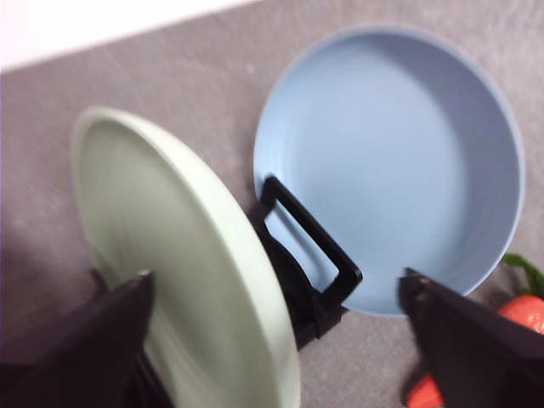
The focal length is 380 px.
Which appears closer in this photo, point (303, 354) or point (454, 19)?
point (303, 354)

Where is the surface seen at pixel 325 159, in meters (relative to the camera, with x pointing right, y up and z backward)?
(0.038, 0.037, -0.317)

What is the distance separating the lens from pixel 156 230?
0.199m

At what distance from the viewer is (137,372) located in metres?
0.067

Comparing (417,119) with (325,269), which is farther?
(325,269)

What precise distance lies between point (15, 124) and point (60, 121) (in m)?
0.042

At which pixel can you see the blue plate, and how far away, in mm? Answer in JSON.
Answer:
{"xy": [399, 162], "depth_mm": 282}

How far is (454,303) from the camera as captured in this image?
8.7 cm

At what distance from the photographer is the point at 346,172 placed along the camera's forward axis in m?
0.308

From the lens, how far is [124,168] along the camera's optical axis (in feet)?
0.686

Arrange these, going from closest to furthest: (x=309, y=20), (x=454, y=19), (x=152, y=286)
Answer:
(x=152, y=286)
(x=309, y=20)
(x=454, y=19)

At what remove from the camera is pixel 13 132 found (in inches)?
15.23

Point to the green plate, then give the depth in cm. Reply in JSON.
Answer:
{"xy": [183, 256], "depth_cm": 18.4}

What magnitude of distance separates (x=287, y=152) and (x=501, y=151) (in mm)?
159

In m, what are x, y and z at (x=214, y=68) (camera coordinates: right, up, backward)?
(-0.079, 0.168, -0.477)

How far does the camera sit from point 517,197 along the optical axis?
222 millimetres

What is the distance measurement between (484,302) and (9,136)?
0.473 m

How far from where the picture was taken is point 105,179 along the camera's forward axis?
0.763 feet

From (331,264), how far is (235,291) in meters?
0.165
